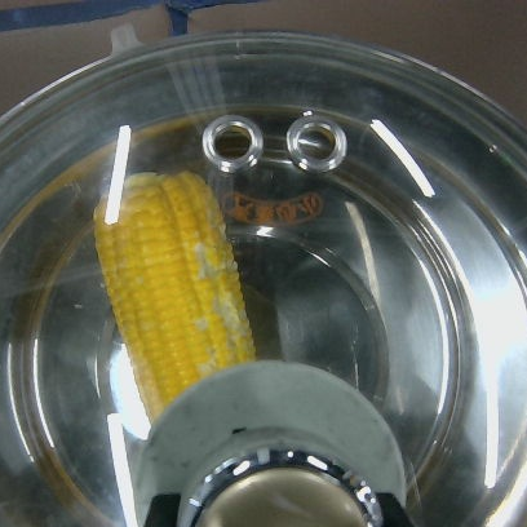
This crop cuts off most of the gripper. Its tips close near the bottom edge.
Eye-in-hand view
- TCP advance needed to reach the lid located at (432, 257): 0.084 metres
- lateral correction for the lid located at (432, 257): right
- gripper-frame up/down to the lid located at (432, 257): 0.069 metres up
